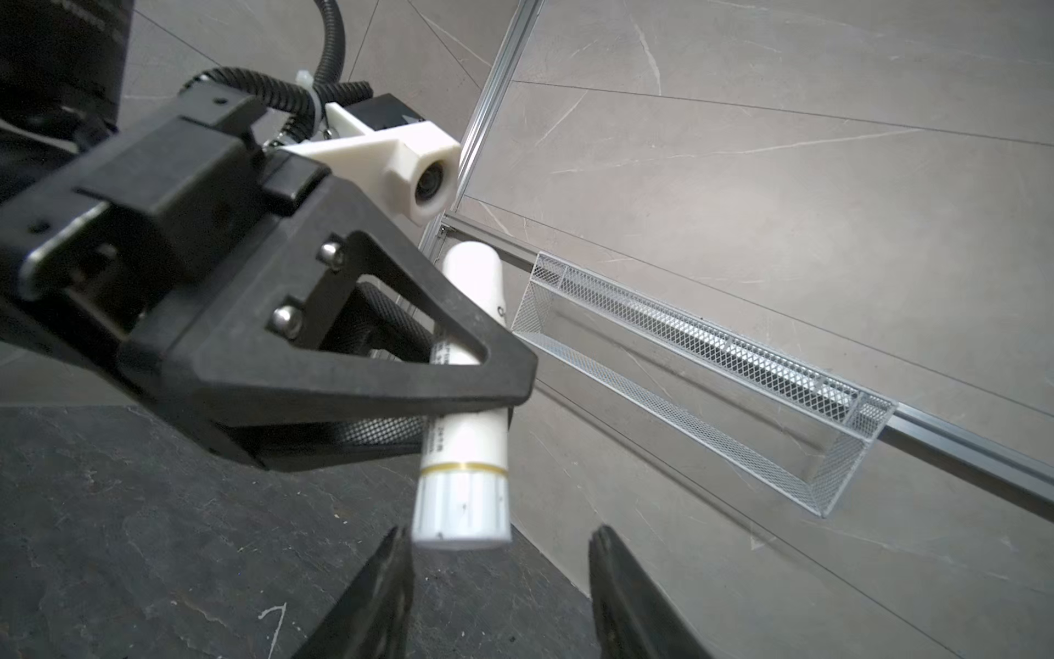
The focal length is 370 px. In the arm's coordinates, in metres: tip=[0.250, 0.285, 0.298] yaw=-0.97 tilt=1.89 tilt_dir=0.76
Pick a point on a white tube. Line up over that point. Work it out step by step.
White tube: at (464, 456)
Spot straight below the gripper: (499, 541)
Offset right in the picture ≈ -0.016 m
Offset up in the picture ≈ 0.005 m
Picture right, in the arm's axes = (cos(yaw), sin(yaw)) = (cos(-0.97), sin(-0.97)) = (0.565, -0.825)
Picture up, in the arm's axes = (-sin(yaw), cos(yaw)) = (0.825, 0.565)
Move = offset right × picture right + offset up × picture up = -0.016 × (0.565, -0.825) + 0.005 × (0.825, 0.565) = (-0.005, 0.016) m
New position = tip + move = (0.250, 0.285) + (-0.005, 0.016) = (0.245, 0.301) m
Length of the move = √((-0.005)² + 0.016²) = 0.017 m
Lined up already (within 0.02 m)? 0.017 < 0.02, so yes
